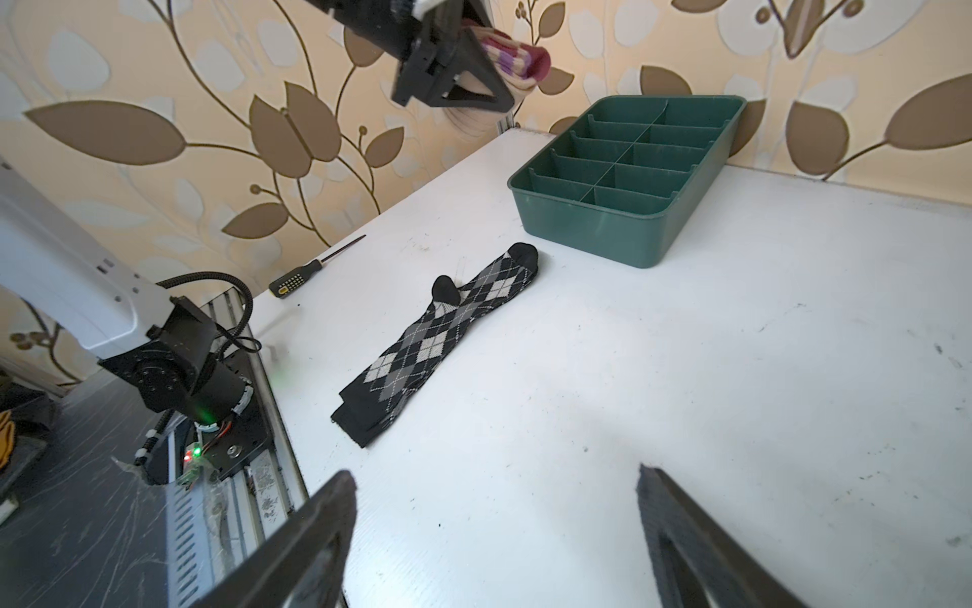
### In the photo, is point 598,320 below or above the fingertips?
above

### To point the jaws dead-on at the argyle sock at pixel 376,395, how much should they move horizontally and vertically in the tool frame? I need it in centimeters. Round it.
left 14 centimeters, then down 19 centimeters

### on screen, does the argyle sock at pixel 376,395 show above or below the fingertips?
above

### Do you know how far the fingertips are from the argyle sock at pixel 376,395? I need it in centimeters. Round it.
34 centimeters

